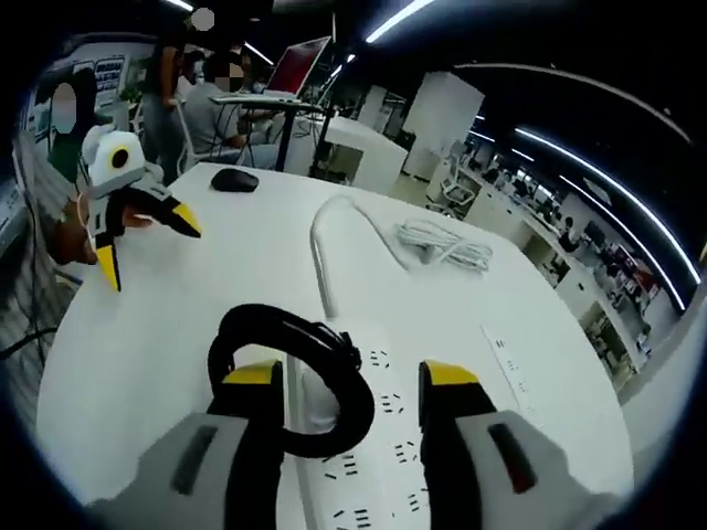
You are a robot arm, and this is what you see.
Please report the distance between the lens and the spot at pixel [187, 321]. (in centimetres) Round it. 18 centimetres
Please report the distance between the lens and the spot at pixel [232, 188]. (in centimetres) Round it. 39 centimetres
Please report the distance between the lens and the spot at pixel [434, 207]. (in centimetres) Round it. 305 centimetres
Please report the distance between the lens and the spot at pixel [414, 154]. (in centimetres) Round it. 408 centimetres
Please report the distance between the lens and the spot at pixel [281, 219]. (in centimetres) Round it. 37 centimetres
